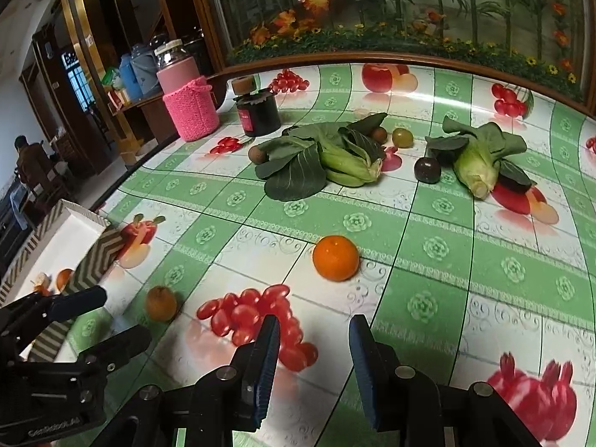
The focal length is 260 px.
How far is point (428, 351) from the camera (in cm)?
13.9
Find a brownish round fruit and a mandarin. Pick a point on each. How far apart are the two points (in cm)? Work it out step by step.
Brownish round fruit: pixel (159, 303), depth: about 16.8 cm
Mandarin: pixel (335, 255), depth: about 16.6 cm
Difference across the image: about 13.0 cm
Depth difference = 16.8 - 16.6 = 0.2 cm
Total distance = sqrt(difference across the image^2 + depth difference^2) = sqrt(13.0^2 + 0.2^2) = 13.0 cm
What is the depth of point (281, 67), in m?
0.96
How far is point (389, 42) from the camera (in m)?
0.77
